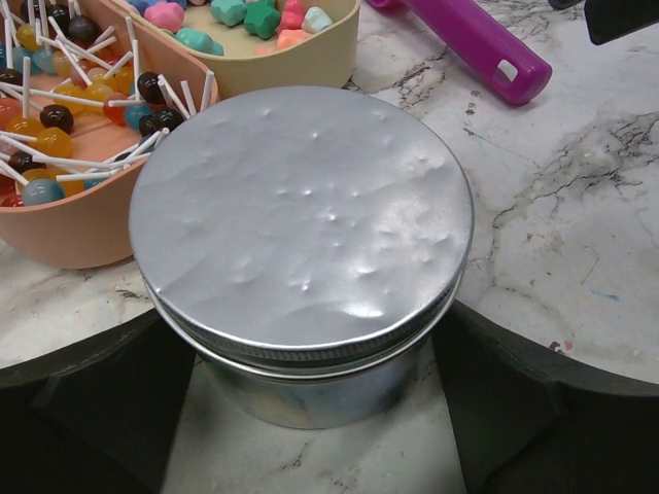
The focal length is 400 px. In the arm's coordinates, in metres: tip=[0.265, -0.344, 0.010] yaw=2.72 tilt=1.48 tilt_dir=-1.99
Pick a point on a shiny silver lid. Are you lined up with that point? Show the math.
Shiny silver lid: pixel (303, 215)
Spot straight below the gripper: (314, 303)
Gap right in the picture ≈ 0.000 m
Gap up in the picture ≈ -0.011 m (as if seen from straight overhead; perspective puts the point's pixel above the landing spot)
Picture right, in the arm's axes = (cos(yaw), sin(yaw)) = (cos(2.72), sin(2.72)) = (-0.912, 0.409)
Picture up, in the arm's axes = (-sin(yaw), cos(yaw)) = (-0.409, -0.912)
Move = gap right × picture right + gap up × picture up = 0.000 × (-0.912, 0.409) + (-0.011) × (-0.409, -0.912) = (0.004, 0.010) m
New position = tip + move = (0.265, -0.344) + (0.004, 0.010) = (0.269, -0.334) m
Distance to move = √(0.004² + 0.010²) = 0.011 m
Lined up (within 0.02 m)? 0.011 < 0.02, so yes
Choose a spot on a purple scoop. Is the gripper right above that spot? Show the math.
Purple scoop: pixel (484, 43)
Spot straight below the gripper: (314, 303)
Gap right in the picture ≈ 0.090 m
Gap up in the picture ≈ 0.147 m
Picture right, in the arm's axes = (cos(yaw), sin(yaw)) = (cos(2.72), sin(2.72)) = (-0.912, 0.409)
Picture up, in the arm's axes = (-sin(yaw), cos(yaw)) = (-0.409, -0.912)
Move = gap right × picture right + gap up × picture up = 0.090 × (-0.912, 0.409) + 0.147 × (-0.409, -0.912) = (-0.142, -0.097) m
New position = tip + move = (0.265, -0.344) + (-0.142, -0.097) = (0.123, -0.441) m
Distance to move = √((-0.142)² + (-0.097)²) = 0.172 m
Lined up (within 0.02 m)? 0.172 ≥ 0.02, so no
